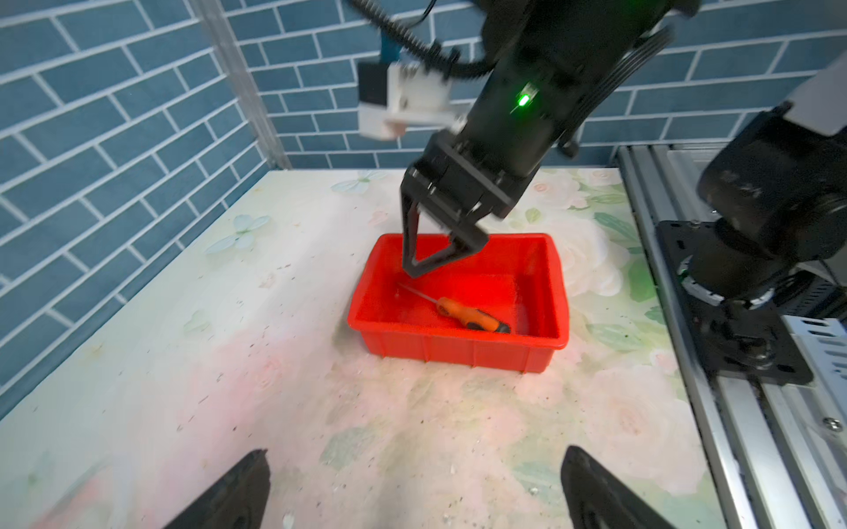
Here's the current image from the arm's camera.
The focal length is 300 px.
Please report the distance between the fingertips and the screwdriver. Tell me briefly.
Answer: Distance is 220 mm.
